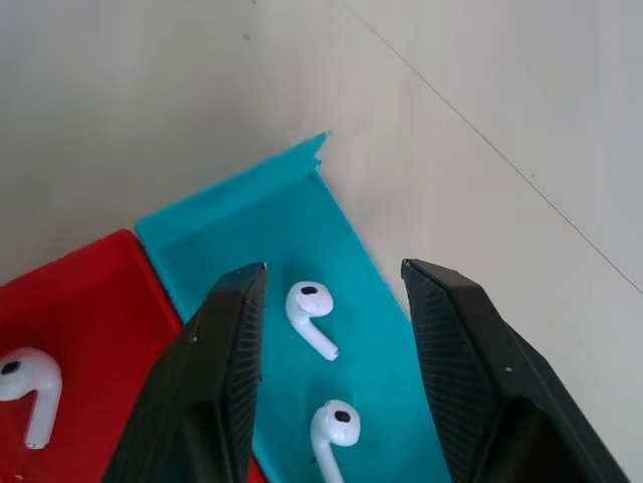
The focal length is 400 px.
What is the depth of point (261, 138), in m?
0.17
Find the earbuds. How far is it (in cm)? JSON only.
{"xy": [304, 302], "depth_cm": 14.7}
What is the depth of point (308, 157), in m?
0.17
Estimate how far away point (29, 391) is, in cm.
13.5
